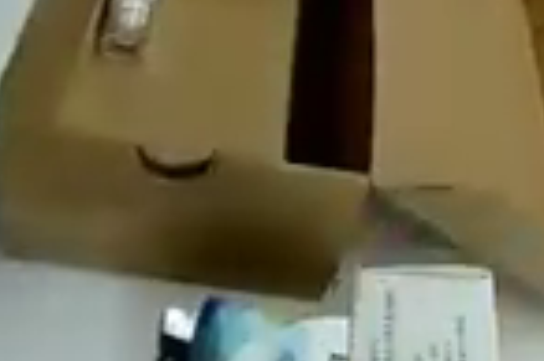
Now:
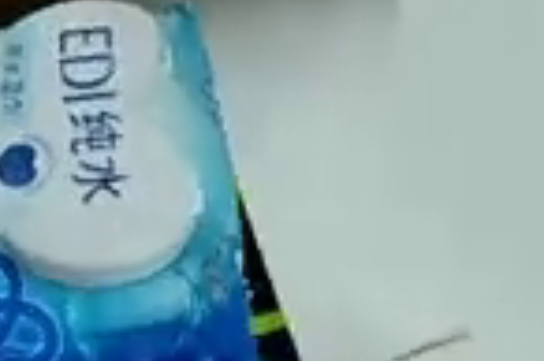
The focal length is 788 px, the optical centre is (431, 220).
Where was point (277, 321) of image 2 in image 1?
out of view
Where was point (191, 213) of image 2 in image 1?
out of view
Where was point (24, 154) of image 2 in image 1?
out of view
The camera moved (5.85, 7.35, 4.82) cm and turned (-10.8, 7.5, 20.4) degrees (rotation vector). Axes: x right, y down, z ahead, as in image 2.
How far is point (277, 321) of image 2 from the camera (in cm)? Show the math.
Same point in image 1: out of view, so can't triangulate
Depth by eye ~ 25.8 cm
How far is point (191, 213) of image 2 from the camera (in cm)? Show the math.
Same point in image 1: out of view, so can't triangulate
Depth by eye ~ 20.3 cm
